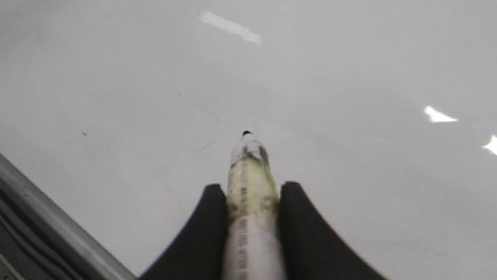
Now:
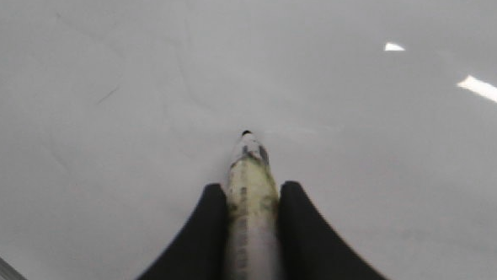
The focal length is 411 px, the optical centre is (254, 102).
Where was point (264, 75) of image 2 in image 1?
[313, 138]
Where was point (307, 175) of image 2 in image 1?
[340, 204]
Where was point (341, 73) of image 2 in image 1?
[363, 139]
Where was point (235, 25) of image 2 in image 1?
[296, 105]
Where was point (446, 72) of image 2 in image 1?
[429, 143]
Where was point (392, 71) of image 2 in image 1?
[395, 140]
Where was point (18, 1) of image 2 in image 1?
[154, 82]
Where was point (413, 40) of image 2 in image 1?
[408, 121]
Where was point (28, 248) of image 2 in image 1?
[143, 250]
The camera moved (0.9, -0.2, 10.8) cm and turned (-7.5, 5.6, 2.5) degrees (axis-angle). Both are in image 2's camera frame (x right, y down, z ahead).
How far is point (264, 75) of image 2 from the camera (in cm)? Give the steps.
Match in image 1: (313, 138)
Lens distortion: small
Corrected for the turn = (313, 138) rotated by (7.5, -5.6, -2.5) degrees = (273, 82)
Parallax in x = 273 − 264 = 9 px, too small to triangulate
Estimated depth ≈ 18.6 cm
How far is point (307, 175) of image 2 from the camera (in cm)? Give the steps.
Match in image 1: (340, 204)
Lens distortion: small
Corrected for the turn = (340, 204) rotated by (7.5, -5.6, -2.5) degrees = (300, 144)
Parallax in y = 144 − 175 = -31 px
Pixels from centre = 144 − 102 = 42 px
Depth = (focal length × move down − pixels from centre × move ahead) / parallax = (411 × (-0.2) − 42 × 10.8) / (-31) = (-82.2 − 453.6) / (-31) = -535.8 / (-31) = 17.3 cm
